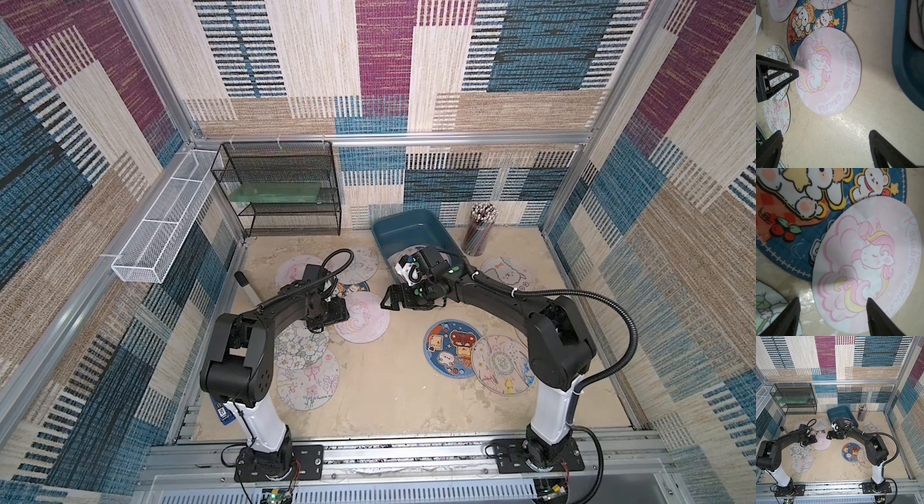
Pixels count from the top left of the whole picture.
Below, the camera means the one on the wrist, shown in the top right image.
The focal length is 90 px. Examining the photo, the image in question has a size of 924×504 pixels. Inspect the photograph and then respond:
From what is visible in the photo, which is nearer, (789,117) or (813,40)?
(813,40)

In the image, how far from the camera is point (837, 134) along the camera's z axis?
0.206 meters

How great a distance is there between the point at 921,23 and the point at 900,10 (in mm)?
62

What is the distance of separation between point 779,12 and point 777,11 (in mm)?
15

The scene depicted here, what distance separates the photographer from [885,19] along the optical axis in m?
0.158

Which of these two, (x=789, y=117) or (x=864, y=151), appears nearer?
(x=864, y=151)

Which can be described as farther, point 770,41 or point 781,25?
point 770,41

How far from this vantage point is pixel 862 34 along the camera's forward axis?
173 mm

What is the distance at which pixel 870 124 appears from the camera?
0.581 feet

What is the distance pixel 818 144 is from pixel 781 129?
0.155m

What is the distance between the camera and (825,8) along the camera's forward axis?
0.196 meters

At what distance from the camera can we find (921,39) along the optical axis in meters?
0.134

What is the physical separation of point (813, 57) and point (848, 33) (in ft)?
0.296

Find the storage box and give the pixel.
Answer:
(911, 75)

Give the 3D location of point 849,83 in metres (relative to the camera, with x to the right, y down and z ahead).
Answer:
(0.018, -0.001, 0.188)

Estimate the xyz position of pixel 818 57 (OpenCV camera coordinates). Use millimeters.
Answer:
(-50, -58, 212)

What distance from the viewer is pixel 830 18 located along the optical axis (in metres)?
0.194

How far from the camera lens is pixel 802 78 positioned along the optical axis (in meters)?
0.240
